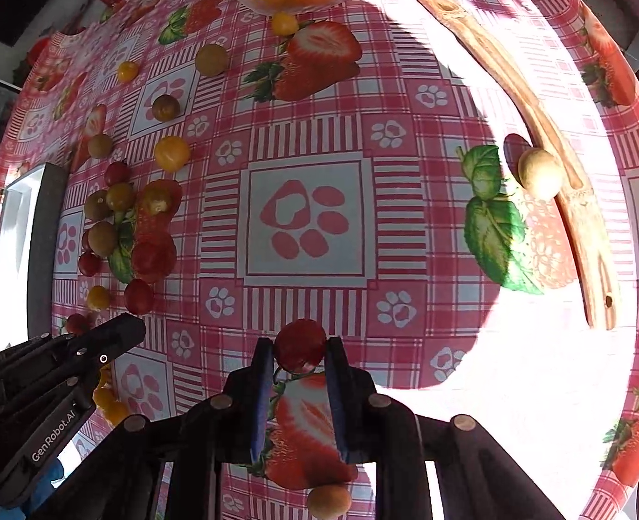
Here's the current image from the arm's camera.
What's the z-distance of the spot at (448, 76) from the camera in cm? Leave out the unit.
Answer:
13.9
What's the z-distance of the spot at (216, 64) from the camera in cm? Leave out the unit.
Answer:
16.3
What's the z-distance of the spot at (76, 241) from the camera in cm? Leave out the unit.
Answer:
19.9
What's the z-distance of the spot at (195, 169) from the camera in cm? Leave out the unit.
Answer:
17.0
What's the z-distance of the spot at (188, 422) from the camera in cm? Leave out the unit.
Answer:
5.9
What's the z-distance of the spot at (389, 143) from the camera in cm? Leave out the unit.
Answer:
14.3
